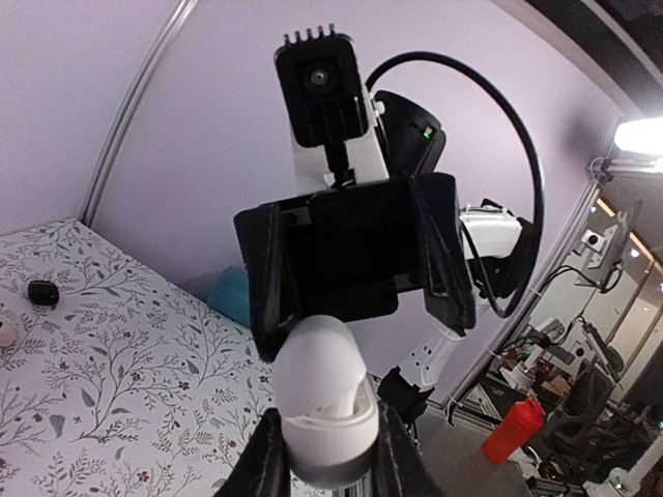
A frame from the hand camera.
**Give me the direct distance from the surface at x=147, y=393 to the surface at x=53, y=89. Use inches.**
20.3 in

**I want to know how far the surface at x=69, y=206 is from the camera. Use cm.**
65.4 cm

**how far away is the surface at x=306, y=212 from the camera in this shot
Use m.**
0.175 m

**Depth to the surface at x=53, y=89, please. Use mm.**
433 mm

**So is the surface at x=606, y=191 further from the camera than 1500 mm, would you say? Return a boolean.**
False

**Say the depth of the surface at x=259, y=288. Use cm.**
11.6 cm

